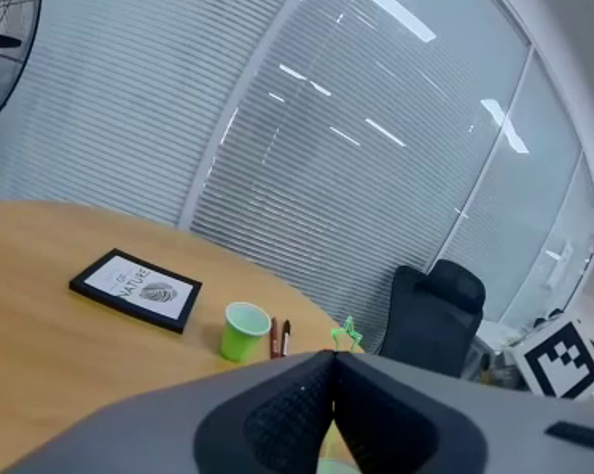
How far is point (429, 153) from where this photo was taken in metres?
0.87

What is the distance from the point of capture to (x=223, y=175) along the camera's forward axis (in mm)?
786

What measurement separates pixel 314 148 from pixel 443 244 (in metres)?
0.78

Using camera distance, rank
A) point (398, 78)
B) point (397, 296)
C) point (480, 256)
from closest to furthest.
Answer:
point (398, 78), point (397, 296), point (480, 256)

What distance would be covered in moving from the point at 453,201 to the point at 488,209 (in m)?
0.28

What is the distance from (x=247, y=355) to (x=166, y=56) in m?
0.85

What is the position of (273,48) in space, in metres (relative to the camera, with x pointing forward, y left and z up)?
(0.666, 0.092, 0.609)

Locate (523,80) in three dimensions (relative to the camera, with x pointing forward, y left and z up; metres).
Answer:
(0.801, -1.163, 0.850)

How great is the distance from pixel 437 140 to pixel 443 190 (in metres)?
0.23

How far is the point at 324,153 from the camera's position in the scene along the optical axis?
0.81 meters

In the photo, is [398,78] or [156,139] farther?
[398,78]

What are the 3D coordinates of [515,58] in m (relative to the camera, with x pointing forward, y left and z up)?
(0.763, -1.093, 0.950)

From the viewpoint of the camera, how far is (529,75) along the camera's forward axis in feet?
2.64

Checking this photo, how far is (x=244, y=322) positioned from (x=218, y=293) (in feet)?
0.52

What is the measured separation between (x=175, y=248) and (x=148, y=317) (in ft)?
0.93

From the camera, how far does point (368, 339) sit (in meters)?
1.17

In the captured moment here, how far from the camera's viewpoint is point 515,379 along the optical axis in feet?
0.41

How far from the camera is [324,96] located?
0.74 m

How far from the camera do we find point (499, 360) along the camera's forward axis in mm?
157

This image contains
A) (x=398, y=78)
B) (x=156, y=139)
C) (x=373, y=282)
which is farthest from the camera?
(x=373, y=282)

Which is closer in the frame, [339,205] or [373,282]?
[339,205]

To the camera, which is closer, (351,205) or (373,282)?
(351,205)

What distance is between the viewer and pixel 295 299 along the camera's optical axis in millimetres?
648
